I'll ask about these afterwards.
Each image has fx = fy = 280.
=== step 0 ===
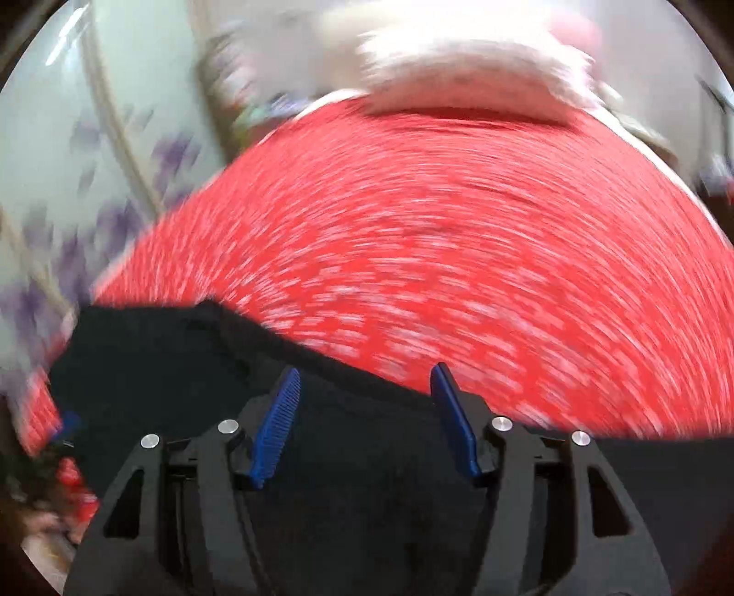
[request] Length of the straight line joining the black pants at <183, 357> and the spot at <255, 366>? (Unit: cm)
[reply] 10.4
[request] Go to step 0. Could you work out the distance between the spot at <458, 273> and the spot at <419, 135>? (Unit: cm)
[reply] 48.9
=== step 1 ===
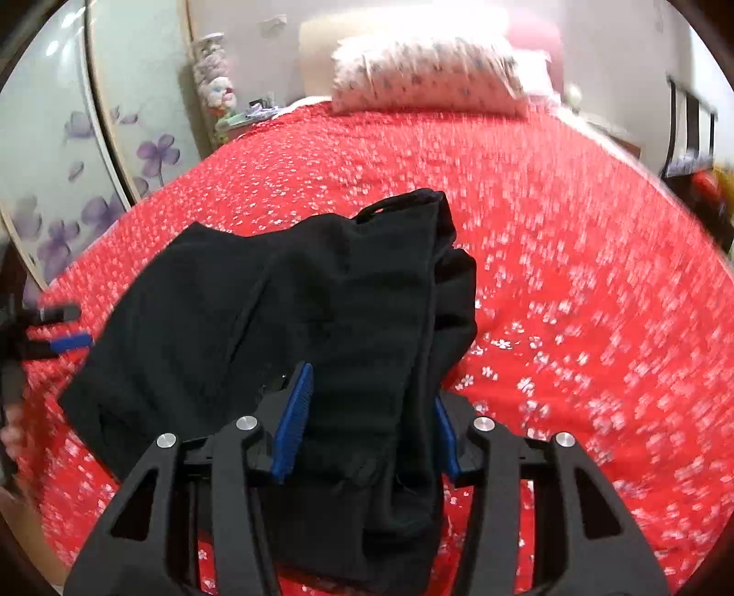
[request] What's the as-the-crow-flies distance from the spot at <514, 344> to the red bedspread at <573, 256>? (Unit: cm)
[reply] 14.3
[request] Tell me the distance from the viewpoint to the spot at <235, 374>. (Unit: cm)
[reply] 15.0
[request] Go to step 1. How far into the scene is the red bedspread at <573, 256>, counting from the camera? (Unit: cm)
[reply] 23.1
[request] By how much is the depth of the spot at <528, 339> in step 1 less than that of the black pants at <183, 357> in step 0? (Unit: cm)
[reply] 7.4
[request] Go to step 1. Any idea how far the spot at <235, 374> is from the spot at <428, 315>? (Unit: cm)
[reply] 11.4
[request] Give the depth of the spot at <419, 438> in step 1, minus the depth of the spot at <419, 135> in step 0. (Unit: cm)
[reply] -51.3
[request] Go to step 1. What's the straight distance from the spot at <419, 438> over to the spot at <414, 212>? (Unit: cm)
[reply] 11.5
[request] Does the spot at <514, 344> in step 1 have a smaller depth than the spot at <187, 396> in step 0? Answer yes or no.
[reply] Yes
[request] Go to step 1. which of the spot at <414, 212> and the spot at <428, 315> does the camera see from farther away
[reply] spot at <414, 212>
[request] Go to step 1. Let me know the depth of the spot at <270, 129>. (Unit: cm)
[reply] 85.5
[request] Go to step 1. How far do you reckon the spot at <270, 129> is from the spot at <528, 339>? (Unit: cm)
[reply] 104.4
